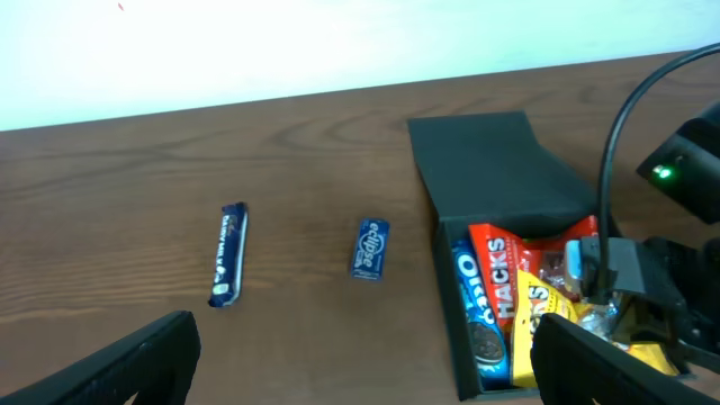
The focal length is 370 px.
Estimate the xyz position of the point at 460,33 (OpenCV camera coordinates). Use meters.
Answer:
(0.171, -0.297, 0.636)

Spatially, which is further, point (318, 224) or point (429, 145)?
point (429, 145)

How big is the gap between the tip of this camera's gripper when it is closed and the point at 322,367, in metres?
0.36

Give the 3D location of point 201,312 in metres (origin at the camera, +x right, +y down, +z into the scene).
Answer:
(-0.200, 0.136, 0.451)

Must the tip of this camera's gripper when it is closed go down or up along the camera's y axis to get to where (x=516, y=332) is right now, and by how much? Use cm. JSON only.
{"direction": "down", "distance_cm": 9.6}

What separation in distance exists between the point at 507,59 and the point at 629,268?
1.696 feet

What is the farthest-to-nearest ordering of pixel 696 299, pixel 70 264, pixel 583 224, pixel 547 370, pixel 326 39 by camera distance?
1. pixel 326 39
2. pixel 70 264
3. pixel 583 224
4. pixel 696 299
5. pixel 547 370

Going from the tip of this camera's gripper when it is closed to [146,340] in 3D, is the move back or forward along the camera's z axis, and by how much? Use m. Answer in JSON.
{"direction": "back", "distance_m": 0.020}

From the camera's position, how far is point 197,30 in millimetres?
579

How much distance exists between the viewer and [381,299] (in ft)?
1.49

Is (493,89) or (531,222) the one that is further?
(493,89)

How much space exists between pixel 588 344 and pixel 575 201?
41.5 cm

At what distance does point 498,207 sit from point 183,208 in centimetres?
43.7

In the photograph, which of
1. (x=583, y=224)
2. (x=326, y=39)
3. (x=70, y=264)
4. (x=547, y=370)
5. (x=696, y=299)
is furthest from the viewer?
(x=326, y=39)

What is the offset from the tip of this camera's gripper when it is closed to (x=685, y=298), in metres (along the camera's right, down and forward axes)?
(0.251, 0.041, 0.185)

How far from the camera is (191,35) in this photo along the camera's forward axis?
582 mm

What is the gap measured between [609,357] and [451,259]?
0.34 m

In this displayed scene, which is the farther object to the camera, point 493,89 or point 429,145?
point 493,89

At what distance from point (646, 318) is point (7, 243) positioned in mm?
770

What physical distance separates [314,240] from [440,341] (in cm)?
20.6

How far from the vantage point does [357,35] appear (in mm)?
616

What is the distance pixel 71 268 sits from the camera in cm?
49.0

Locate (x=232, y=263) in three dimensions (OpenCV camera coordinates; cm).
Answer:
(-16.5, 7.7, 46.1)

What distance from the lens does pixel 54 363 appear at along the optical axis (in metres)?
0.42

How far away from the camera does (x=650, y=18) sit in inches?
26.02

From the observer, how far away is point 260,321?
443 mm

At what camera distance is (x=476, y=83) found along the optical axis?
66.2 centimetres
